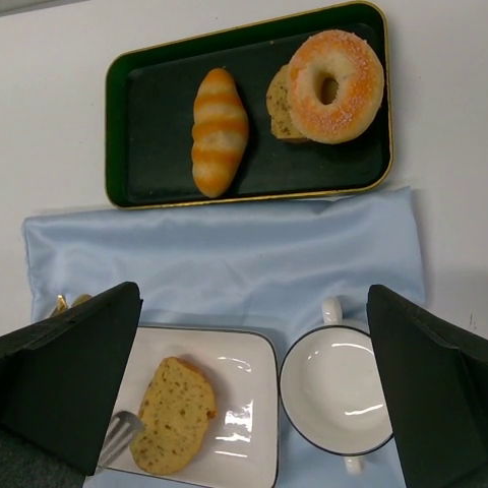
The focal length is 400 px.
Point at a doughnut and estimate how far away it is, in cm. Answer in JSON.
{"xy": [340, 83], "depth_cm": 33.4}
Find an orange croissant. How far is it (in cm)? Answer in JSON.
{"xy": [219, 130], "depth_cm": 39.0}
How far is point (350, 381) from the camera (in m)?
0.359
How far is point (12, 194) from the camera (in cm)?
52.5
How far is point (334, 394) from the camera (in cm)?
36.3
